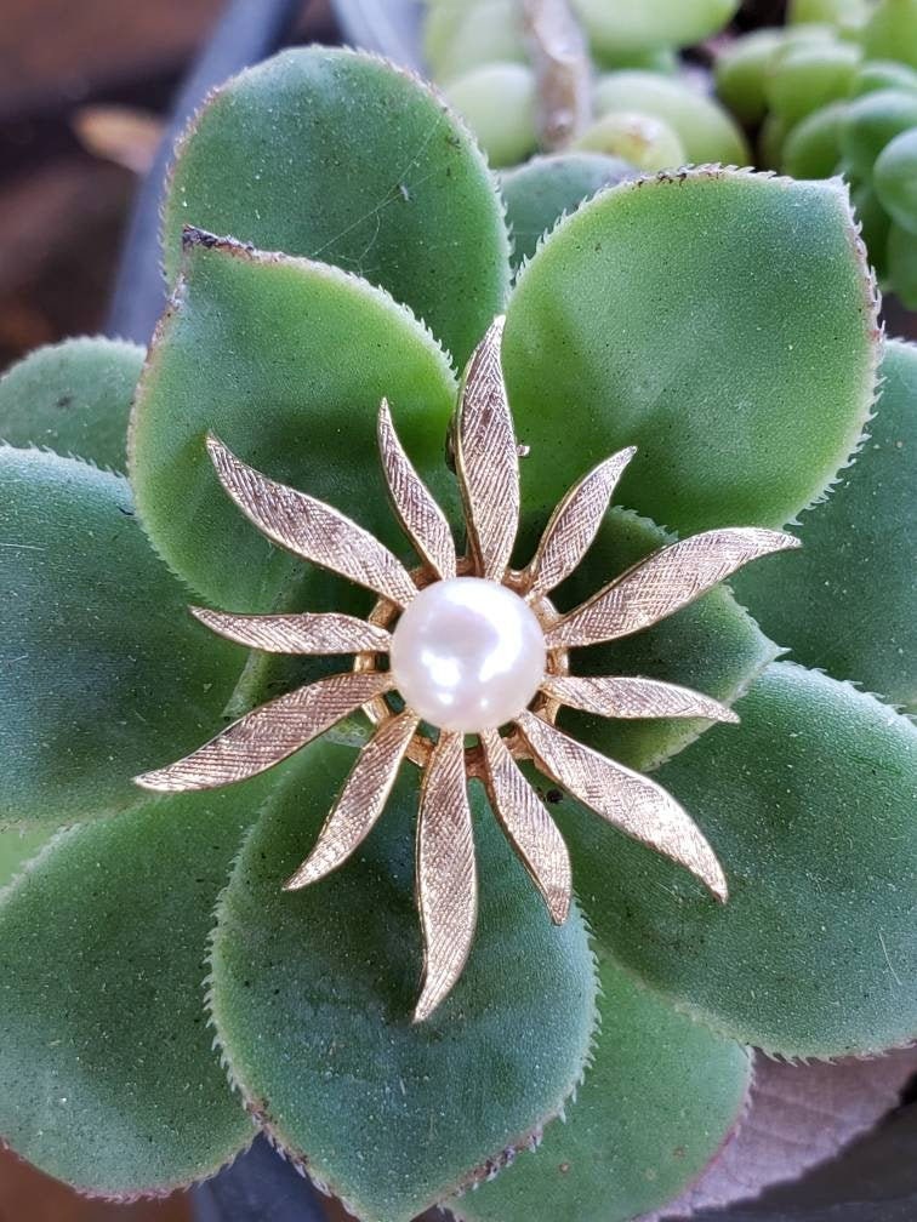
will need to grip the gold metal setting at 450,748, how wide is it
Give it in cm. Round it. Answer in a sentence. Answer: Side to side, the width of the gold metal setting at 450,748 is about 4 centimeters.
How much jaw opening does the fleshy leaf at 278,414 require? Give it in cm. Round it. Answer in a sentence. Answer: To grasp the fleshy leaf at 278,414, the gripper must open about 2 centimeters.
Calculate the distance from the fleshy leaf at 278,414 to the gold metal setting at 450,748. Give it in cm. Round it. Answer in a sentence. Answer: The fleshy leaf at 278,414 and the gold metal setting at 450,748 sit about 2 centimeters from each other.
